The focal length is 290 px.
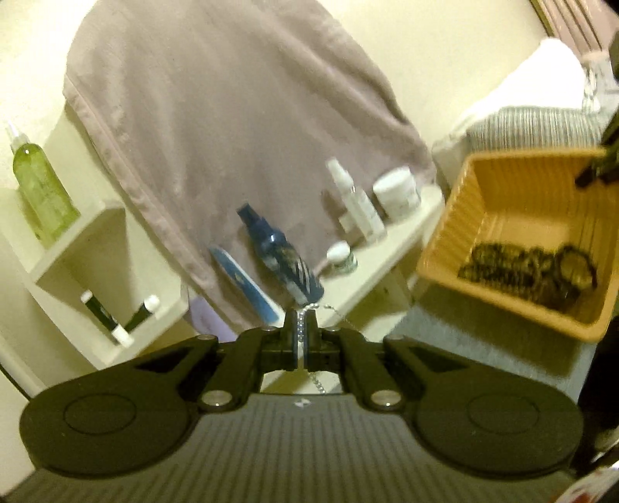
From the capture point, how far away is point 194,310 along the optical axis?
0.292 meters

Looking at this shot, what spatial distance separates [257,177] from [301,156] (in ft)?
0.223

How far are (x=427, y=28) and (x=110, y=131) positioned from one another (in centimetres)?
72.5

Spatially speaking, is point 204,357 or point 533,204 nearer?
point 204,357

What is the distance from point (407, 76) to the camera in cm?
50.0

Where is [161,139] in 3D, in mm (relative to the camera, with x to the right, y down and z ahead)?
(-164, -122, 292)

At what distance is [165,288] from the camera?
325mm

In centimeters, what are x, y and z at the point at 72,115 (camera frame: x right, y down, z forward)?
(-28.0, -15.7, 24.0)

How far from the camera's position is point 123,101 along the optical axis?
262 mm

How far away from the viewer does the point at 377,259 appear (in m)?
0.363

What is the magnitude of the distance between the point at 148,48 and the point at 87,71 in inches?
3.35

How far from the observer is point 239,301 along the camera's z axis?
1.146ft

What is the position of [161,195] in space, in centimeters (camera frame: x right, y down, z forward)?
(-16.3, -5.6, 30.2)

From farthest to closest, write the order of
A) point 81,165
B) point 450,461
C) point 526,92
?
point 526,92 > point 81,165 > point 450,461

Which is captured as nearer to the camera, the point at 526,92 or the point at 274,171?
the point at 274,171

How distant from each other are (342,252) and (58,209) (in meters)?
0.340

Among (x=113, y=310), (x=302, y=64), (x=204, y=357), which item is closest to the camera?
(x=204, y=357)

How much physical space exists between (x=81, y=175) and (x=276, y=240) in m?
0.253

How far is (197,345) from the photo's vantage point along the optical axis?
0.273 feet

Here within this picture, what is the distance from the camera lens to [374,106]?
404 mm

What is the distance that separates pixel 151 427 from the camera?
44mm

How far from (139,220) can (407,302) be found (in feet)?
1.199
